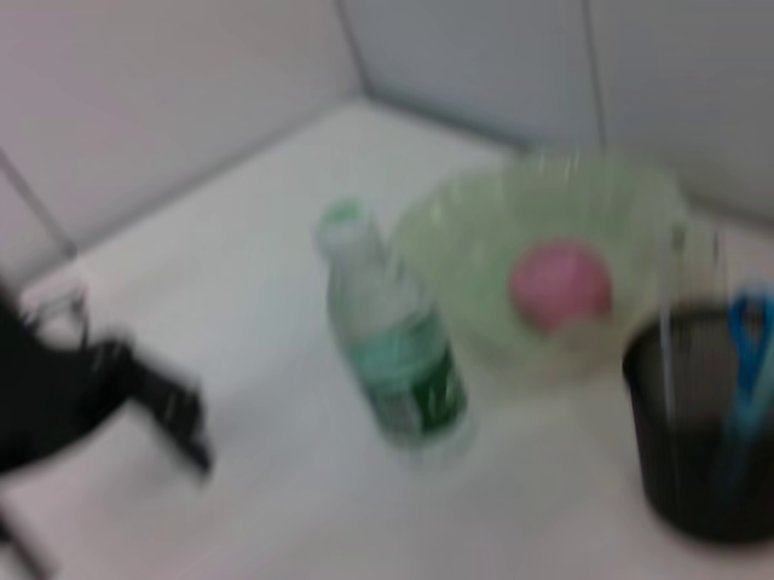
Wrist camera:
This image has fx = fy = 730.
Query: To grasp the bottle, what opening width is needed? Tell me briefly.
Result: roughly 5.5 cm
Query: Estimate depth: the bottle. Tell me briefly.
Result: It's about 37.4 cm away.
